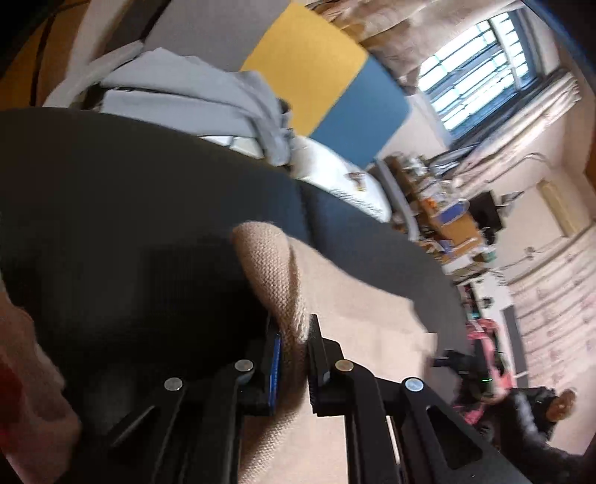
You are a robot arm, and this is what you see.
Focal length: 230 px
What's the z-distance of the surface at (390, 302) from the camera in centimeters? 37.3 cm.
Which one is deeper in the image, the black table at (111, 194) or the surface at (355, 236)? The surface at (355, 236).
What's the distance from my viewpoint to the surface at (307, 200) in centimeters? 41.2 cm.
